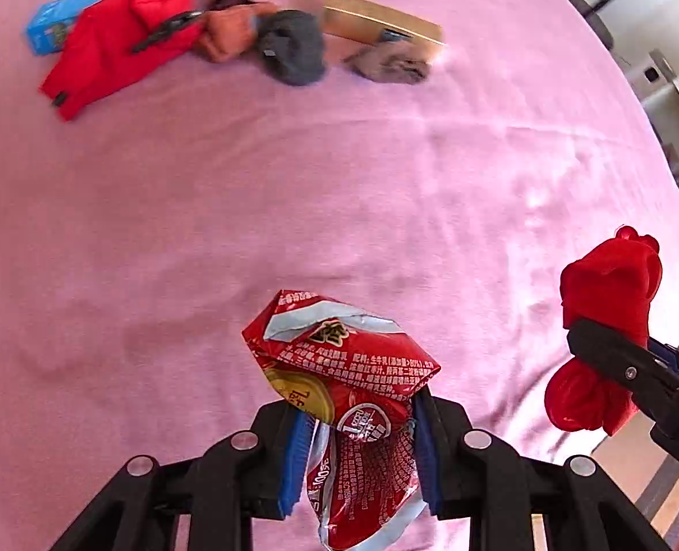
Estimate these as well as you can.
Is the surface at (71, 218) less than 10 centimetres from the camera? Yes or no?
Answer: no
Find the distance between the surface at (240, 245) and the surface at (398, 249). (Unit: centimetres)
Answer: 12 centimetres
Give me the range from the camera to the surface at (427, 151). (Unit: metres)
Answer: 0.30 metres
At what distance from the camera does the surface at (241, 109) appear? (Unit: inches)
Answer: 10 inches
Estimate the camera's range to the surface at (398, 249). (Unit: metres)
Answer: 0.26 metres
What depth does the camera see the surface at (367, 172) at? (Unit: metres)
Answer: 0.27 metres
